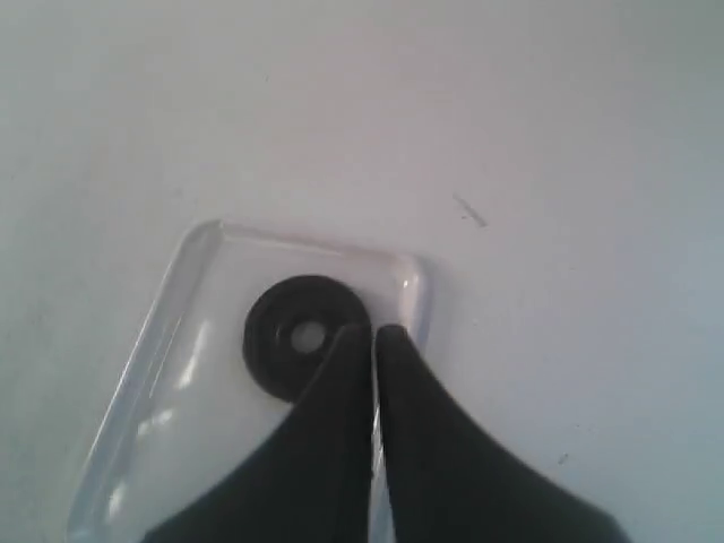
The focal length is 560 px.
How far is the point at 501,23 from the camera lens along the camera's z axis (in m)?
0.55

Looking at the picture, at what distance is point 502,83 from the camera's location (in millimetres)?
509

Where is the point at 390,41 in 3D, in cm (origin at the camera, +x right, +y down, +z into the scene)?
(2.9, -20.2, 55.1)

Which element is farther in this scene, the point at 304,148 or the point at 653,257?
the point at 304,148

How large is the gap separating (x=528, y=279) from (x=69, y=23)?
55.0cm

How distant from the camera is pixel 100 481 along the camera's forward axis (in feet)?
1.22

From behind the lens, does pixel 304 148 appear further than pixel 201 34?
No

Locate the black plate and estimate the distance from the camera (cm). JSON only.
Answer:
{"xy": [304, 336], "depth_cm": 39.8}

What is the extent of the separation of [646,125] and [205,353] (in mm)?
400

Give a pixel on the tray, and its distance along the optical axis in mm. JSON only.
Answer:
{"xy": [170, 429], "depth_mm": 384}

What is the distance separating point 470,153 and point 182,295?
0.857ft

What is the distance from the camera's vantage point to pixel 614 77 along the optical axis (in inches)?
19.68

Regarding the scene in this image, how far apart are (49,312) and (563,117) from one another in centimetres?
45.0

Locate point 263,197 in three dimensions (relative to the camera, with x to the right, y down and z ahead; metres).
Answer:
(-0.083, -0.041, 0.471)

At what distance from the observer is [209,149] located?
19.76 inches

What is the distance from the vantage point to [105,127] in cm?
52.8

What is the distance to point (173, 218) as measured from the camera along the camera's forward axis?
46.8 cm

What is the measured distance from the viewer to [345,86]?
526 millimetres
